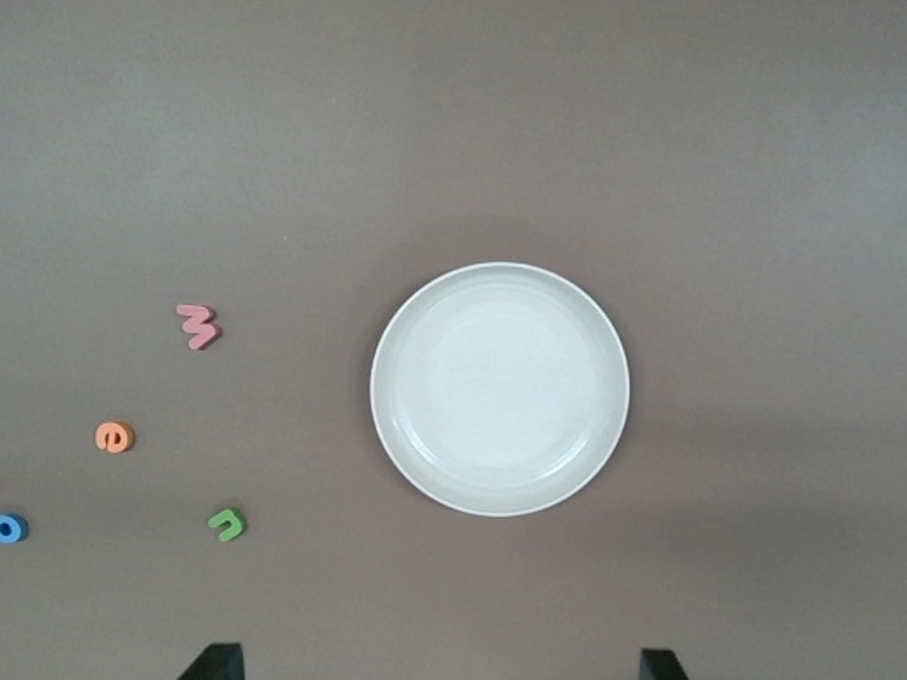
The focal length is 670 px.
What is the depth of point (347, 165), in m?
0.50
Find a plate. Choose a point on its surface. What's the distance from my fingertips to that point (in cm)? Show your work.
Where the fingertips would meet: at (447, 663), depth ≈ 16.4 cm
Plate: at (500, 373), depth ≈ 53.2 cm
Forward = object depth - fingertip depth = 53.2 - 16.4 = 36.8 cm
Right of the fingertips ≈ 1.8 cm
Down from the fingertips ≈ -9.5 cm
Straight-line distance = sqrt(forward^2 + right^2 + down^2) = sqrt(36.8^2 + 1.8^2 + (-9.5)^2) = 38.0 cm
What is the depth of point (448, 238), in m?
0.51
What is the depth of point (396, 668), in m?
0.60
